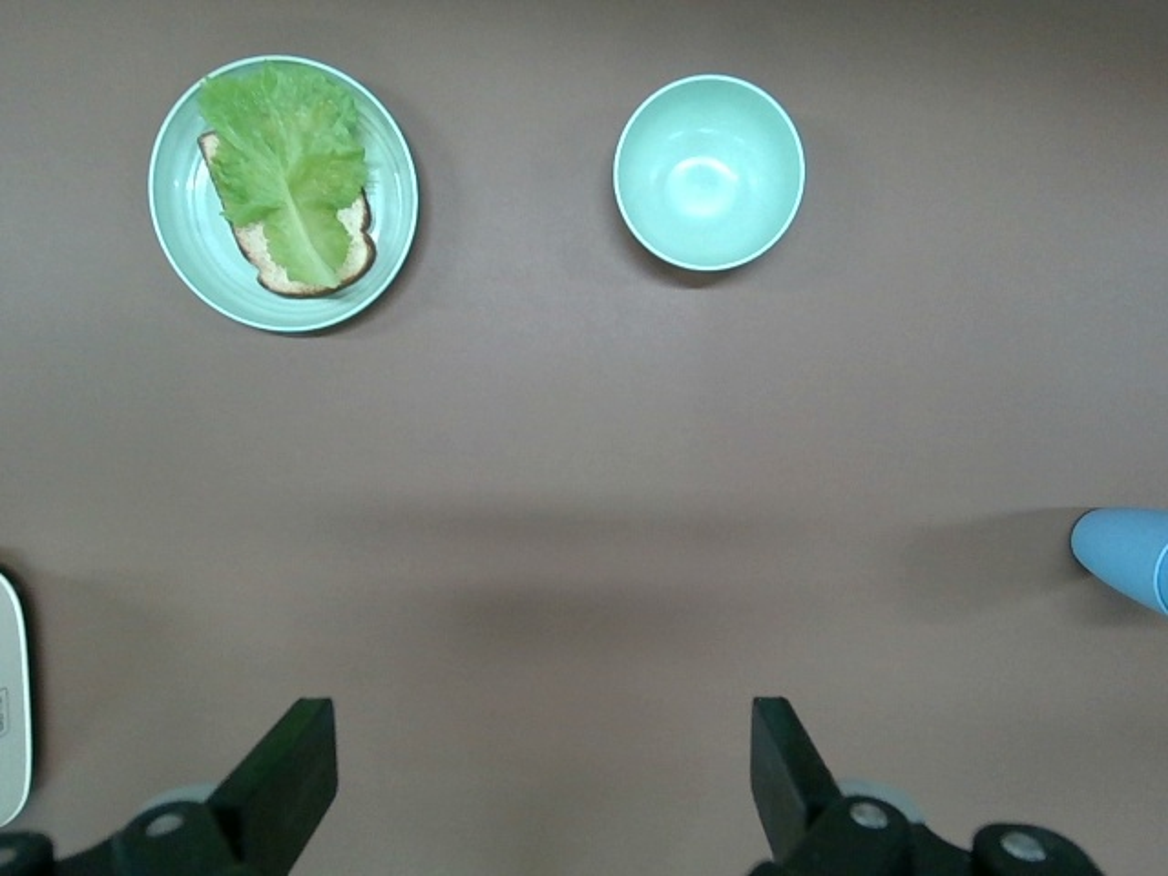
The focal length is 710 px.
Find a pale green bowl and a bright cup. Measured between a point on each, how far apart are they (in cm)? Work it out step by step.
Pale green bowl: pixel (707, 168), depth ≈ 53.4 cm
Bright cup: pixel (1117, 542), depth ≈ 52.8 cm
Gap across the image ≈ 41.9 cm
Depth gap = 53.4 − 52.8 = 0.6 cm
Straight-line distance = √(gap across the image² + depth gap²) = √(41.9² + 0.6²) = 41.9 cm
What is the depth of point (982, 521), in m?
0.58
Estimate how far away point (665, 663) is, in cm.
59.3
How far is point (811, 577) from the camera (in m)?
0.59
